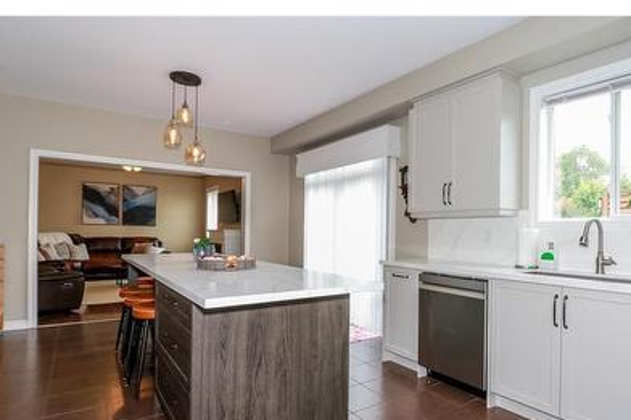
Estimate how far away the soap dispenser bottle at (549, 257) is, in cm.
262.3
